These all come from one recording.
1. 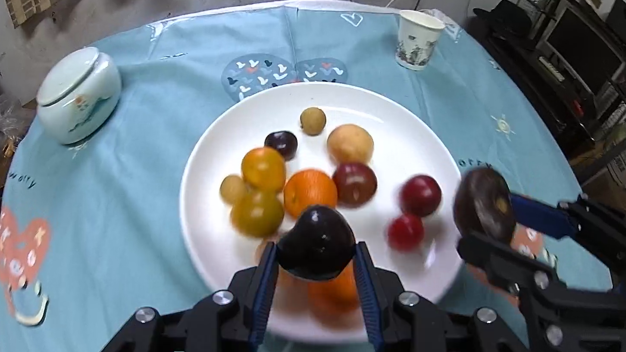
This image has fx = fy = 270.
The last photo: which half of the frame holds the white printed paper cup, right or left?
right
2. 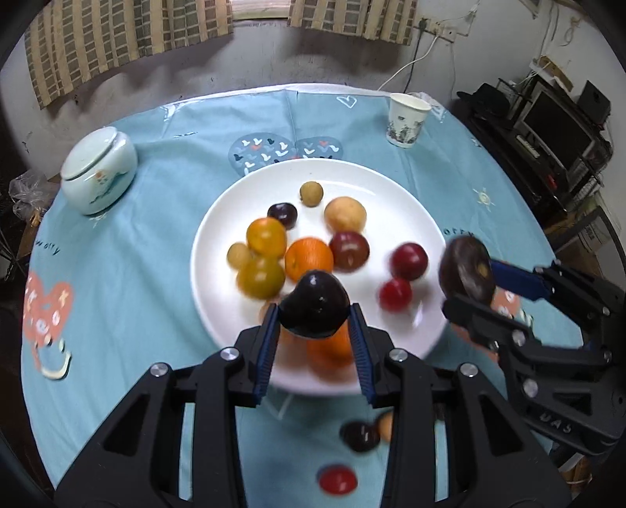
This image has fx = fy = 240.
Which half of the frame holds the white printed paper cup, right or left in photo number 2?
right
